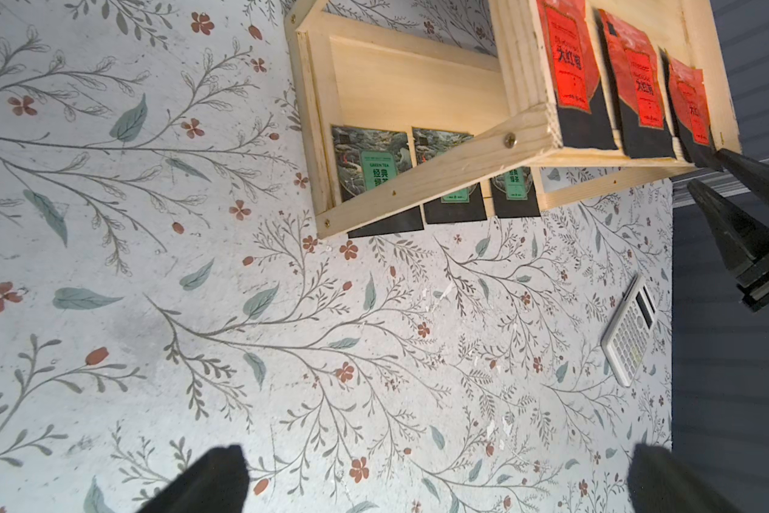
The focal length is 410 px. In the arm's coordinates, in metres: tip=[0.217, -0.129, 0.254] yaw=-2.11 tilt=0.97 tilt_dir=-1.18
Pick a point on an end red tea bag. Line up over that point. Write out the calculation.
End red tea bag: pixel (692, 113)
Where the gripper would land: (196, 389)
Error right in the image: about 0.288 m
Error up in the image: about 0.196 m
Image right, in the arm's axes = (cos(yaw), sin(yaw)) = (cos(-2.11), sin(-2.11)) = (-0.513, -0.858)
Image up, in the arm's axes = (-sin(yaw), cos(yaw)) = (0.858, -0.513)
Move = error right * image right + error up * image up = 0.288 * (-0.513, -0.858) + 0.196 * (0.858, -0.513) = (0.020, -0.348) m
Target = tip + move = (0.217, -0.129) + (0.020, -0.348) = (0.237, -0.477) m
Distance to move = sqrt(0.020^2 + (-0.348)^2) = 0.349 m
Lined up already (within 0.02 m)? 0.349 >= 0.02, so no
